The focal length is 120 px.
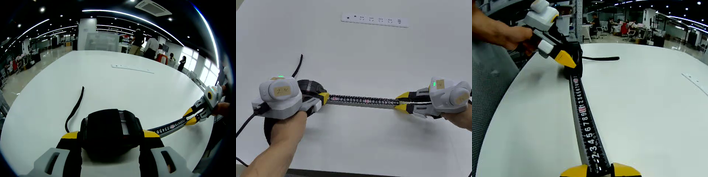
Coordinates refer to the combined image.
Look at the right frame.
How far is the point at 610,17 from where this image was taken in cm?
549.0

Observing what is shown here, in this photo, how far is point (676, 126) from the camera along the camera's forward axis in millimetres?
159

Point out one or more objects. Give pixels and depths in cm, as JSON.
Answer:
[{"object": "case", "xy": [577, 72], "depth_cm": 28.8}, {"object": "blade", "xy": [587, 131], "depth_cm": 15.1}]

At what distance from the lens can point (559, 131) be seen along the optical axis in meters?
0.166

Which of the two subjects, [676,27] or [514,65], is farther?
[676,27]

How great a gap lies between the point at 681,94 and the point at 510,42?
436mm

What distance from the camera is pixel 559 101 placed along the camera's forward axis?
0.226 meters

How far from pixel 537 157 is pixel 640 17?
703.8 centimetres

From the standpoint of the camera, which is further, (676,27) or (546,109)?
(676,27)

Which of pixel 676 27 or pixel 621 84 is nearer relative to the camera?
pixel 621 84

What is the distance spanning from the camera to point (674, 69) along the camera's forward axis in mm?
383

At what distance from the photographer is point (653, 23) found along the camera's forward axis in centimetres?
430.1

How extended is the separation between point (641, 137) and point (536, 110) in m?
0.187

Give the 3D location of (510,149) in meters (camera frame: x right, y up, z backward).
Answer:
(-0.126, -0.085, -0.136)

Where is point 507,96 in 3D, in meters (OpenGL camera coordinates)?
(-0.215, -0.010, -0.255)

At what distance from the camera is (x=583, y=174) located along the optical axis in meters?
0.075

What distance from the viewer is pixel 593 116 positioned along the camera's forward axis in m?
0.190

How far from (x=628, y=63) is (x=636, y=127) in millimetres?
276
